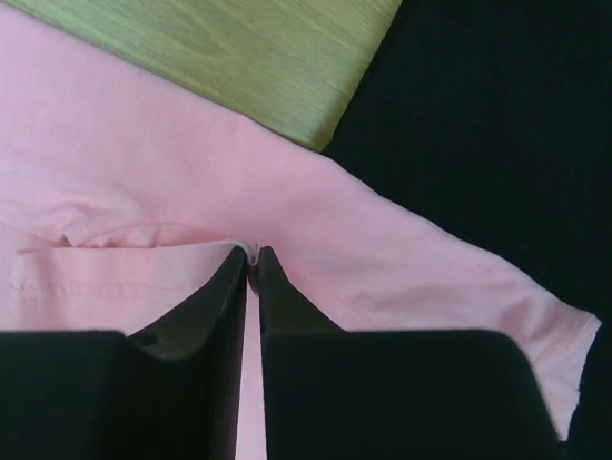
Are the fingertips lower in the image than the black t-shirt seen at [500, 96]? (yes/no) Yes.
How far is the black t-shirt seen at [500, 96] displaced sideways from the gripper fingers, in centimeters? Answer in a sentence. For the fingers to line up with the black t-shirt seen at [500, 96], the hand should shift 10.6 centimeters to the right.
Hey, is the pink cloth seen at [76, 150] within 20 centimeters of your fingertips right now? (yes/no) Yes.
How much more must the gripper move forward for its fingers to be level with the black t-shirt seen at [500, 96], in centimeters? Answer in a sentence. Along the gripper's pointing direction, the black t-shirt seen at [500, 96] lies ahead of the fingertips by 7.3 centimeters.
